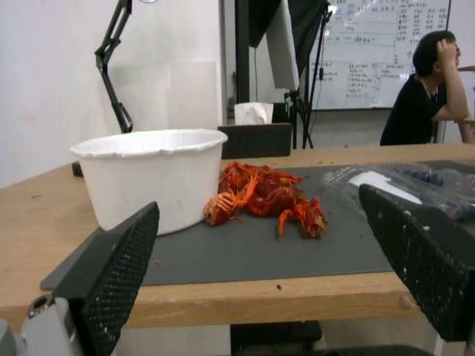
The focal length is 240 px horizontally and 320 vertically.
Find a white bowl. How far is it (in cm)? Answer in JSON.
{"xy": [151, 173], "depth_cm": 29.3}
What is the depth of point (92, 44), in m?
0.788
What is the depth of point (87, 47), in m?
0.789
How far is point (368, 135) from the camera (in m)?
3.040
